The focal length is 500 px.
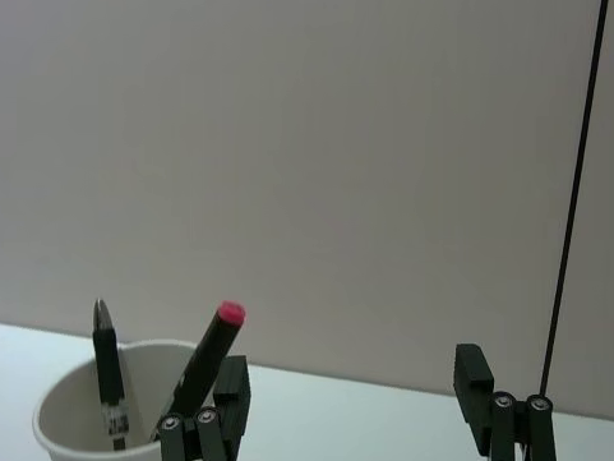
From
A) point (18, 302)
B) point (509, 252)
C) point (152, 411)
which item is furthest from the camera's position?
point (18, 302)

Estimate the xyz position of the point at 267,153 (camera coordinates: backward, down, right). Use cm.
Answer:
(-38.6, -5.9, -3.0)

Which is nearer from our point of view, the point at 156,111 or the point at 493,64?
the point at 493,64

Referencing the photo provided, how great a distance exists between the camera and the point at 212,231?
16.83 inches

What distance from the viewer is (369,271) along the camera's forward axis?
39.4cm

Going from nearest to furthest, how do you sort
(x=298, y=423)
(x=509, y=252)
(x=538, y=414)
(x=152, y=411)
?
(x=538, y=414), (x=152, y=411), (x=509, y=252), (x=298, y=423)

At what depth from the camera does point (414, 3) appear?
1.027ft

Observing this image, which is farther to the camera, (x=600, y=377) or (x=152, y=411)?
(x=600, y=377)

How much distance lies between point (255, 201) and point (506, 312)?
211 mm

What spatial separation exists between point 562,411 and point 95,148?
438 mm

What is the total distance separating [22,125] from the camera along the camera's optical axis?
0.449m

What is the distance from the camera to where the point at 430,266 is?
376mm

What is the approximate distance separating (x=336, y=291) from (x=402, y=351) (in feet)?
0.243

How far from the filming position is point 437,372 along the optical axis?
40.8 centimetres

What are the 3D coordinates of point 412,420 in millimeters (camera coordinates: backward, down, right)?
(-388, 148, 83)

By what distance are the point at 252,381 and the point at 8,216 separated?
0.924 feet

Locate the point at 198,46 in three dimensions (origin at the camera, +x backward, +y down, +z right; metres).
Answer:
(-0.372, -0.135, -0.079)

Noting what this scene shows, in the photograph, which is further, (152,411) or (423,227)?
(423,227)

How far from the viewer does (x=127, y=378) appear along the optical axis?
0.960 ft

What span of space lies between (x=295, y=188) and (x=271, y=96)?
71mm

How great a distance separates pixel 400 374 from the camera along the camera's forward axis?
42.0 cm

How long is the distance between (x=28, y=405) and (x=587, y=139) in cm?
46.8

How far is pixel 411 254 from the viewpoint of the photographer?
0.378m
